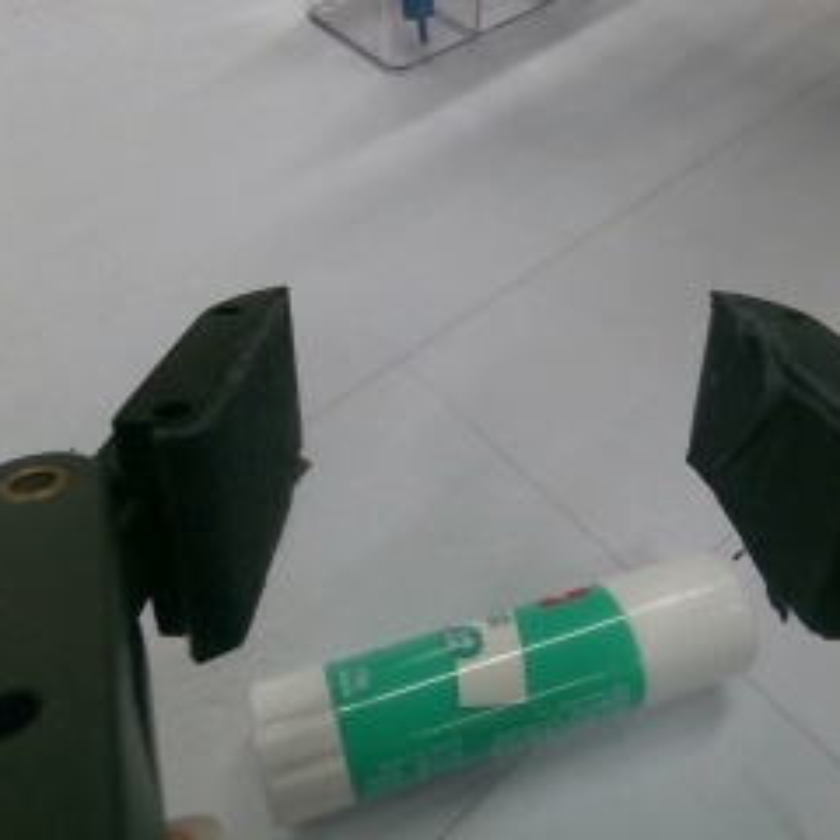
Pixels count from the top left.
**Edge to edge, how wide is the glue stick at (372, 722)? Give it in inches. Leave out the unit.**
0.9

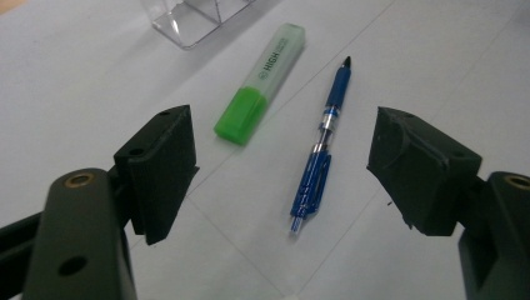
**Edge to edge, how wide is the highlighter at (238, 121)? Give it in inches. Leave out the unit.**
1.0

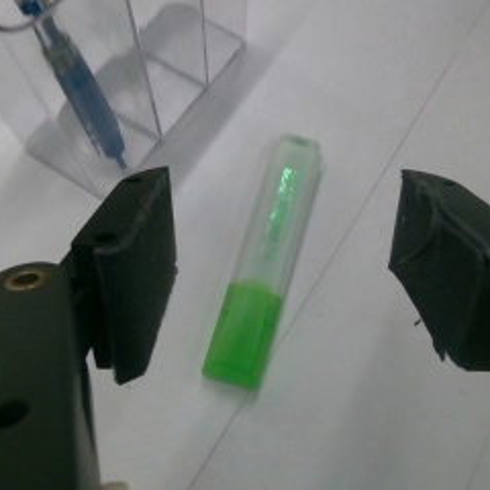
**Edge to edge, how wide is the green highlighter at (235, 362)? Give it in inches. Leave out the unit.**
1.0

